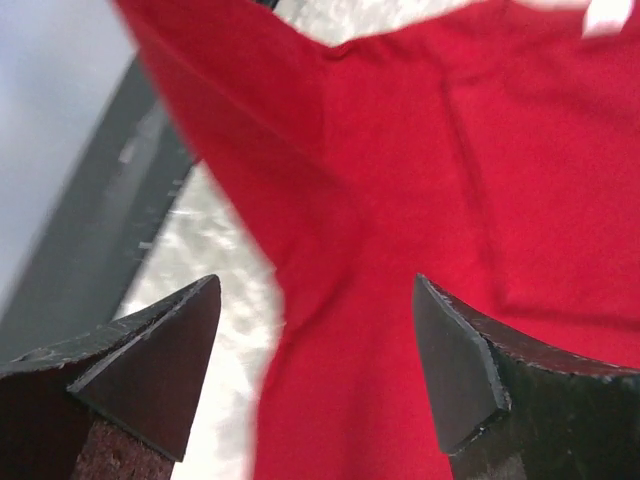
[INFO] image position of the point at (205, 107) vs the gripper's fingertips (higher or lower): Higher.
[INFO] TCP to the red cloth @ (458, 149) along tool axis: 16.3 cm.
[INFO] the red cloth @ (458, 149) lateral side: Right.
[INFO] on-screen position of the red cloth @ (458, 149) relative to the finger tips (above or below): Above.
